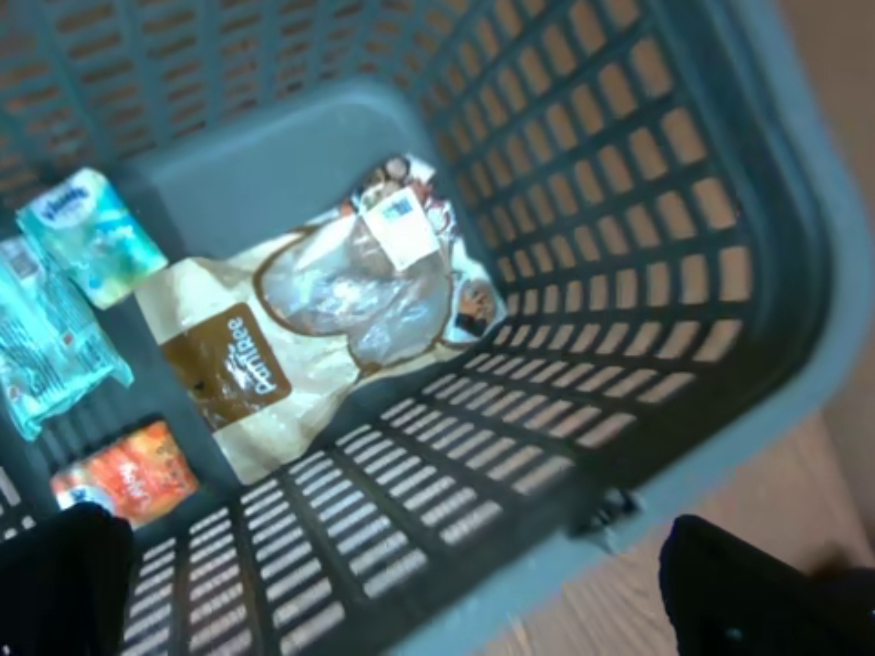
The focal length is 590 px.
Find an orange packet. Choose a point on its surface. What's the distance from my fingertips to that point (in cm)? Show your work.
Where the fingertips would meet: at (382, 539), depth ≈ 9.5 cm
Orange packet: at (128, 478), depth ≈ 36.7 cm
Forward = object depth - fingertip depth = 36.7 - 9.5 = 27.2 cm
Right of the fingertips ≈ -16.1 cm
Down from the fingertips ≈ 5.9 cm
Total distance = √(forward² + right² + down²) = √(27.2² + (-16.1)² + 5.9²) = 32.2 cm
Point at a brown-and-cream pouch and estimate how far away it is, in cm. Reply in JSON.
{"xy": [298, 328], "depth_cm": 39.6}
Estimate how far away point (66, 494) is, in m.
0.359
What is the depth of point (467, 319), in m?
0.434
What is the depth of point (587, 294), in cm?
37.1
